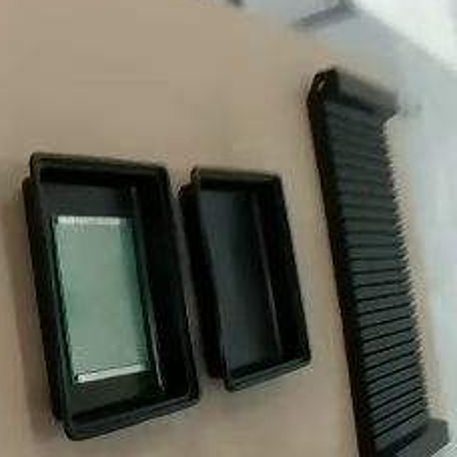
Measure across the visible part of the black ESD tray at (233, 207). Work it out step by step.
Physical size ~ 18.6 cm
Opposite edges: (228, 172), (262, 381)
Apparent size = sqrt((262 - 228)**2 + (381 - 172)**2) = 212 px
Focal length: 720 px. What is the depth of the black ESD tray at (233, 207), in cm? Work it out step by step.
Distance from the camera = focal length * physical size / apparent size = 720 * 18.6 / 212 = 63.2 cm
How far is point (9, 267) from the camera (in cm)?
46.6
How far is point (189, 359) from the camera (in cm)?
55.4
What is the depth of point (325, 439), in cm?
75.0
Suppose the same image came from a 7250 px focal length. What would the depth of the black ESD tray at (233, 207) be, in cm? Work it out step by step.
Distance from the camera = focal length * physical size / apparent size = 7250 * 18.6 / 212 = 636.1 cm
